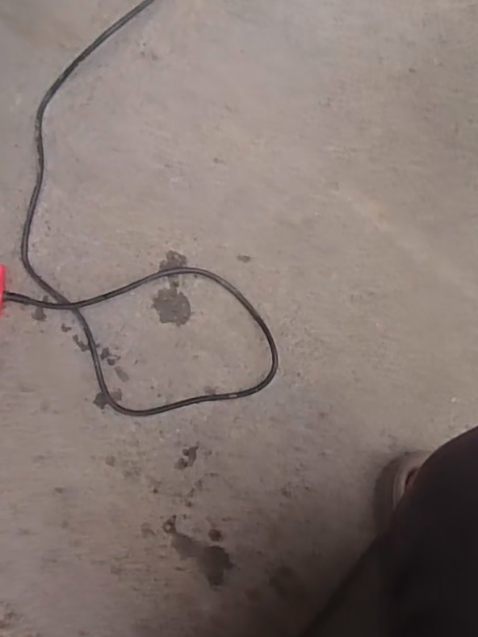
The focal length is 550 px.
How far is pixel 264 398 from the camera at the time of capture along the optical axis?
616mm

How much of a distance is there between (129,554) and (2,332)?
282mm

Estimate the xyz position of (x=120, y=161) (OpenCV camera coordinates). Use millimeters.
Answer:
(-136, -174, 626)

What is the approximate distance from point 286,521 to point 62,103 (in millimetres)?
531

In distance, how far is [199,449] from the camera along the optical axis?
60.5 centimetres

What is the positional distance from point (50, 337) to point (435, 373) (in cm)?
43.5

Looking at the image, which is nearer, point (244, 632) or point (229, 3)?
point (244, 632)

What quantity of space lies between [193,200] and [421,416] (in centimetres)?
35.5

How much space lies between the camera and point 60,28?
24.88 inches

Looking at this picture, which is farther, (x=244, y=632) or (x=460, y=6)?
(x=460, y=6)

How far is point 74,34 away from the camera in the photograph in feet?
2.09

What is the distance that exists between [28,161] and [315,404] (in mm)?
421

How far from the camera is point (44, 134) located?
2.040 ft

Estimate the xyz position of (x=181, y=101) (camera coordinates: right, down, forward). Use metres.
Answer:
(-0.068, -0.245, 0.640)

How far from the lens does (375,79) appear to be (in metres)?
0.65

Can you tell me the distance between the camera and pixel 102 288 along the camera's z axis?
618mm

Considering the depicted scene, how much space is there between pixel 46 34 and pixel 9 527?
547 millimetres

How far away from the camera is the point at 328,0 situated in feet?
2.15

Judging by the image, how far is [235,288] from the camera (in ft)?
2.05

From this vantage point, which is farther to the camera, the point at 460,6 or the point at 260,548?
the point at 460,6

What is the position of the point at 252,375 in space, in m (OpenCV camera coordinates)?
(0.013, 0.067, 0.621)
